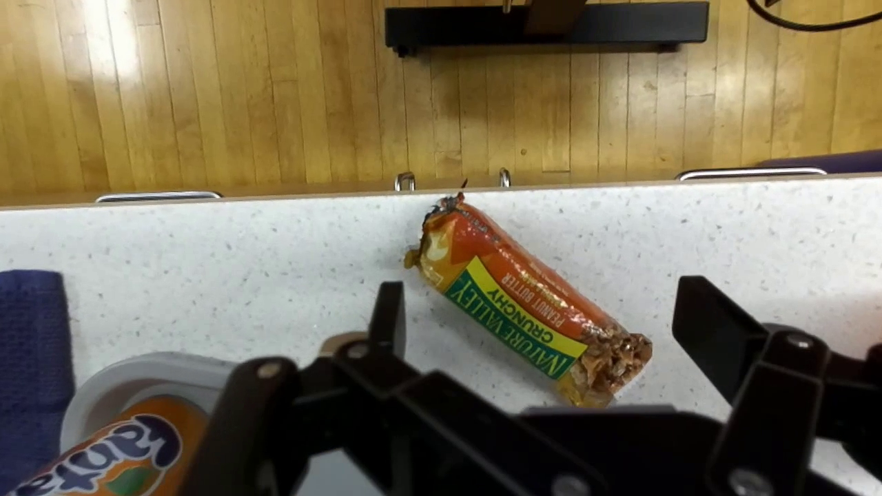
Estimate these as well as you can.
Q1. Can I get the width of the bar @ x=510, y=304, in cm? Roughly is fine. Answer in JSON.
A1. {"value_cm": 4}

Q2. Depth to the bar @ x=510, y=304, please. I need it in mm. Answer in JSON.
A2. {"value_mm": 232}

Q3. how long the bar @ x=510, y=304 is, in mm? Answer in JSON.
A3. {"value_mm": 121}

